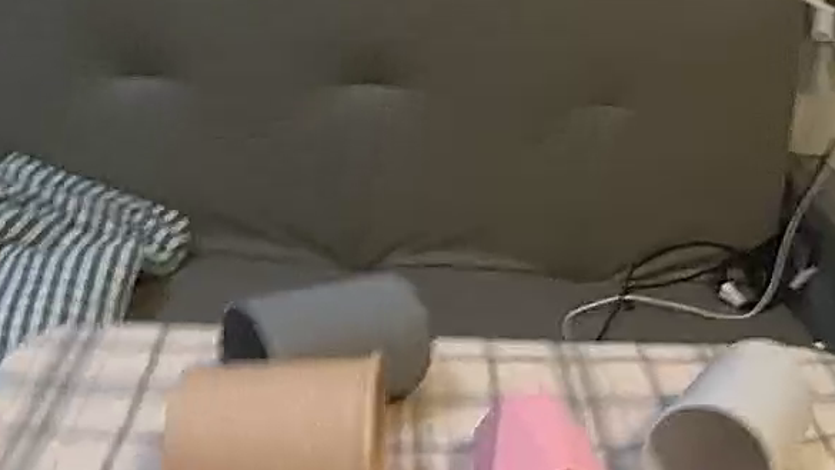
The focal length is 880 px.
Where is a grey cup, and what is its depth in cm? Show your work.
Pixel: (351, 316)
Opposite edges: (240, 301), (429, 345)
Span in the image = √((429 − 240)² + (345 − 301)²) = 194 px
Real span ≈ 10.4 cm
Distance from the camera = focal length × real span / span in the image = 880 × 10.4 / 194 = 47.2 cm
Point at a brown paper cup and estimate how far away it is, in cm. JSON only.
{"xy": [273, 452], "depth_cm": 34.1}
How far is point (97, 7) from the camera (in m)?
1.00
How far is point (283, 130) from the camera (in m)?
1.06
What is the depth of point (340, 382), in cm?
35.6
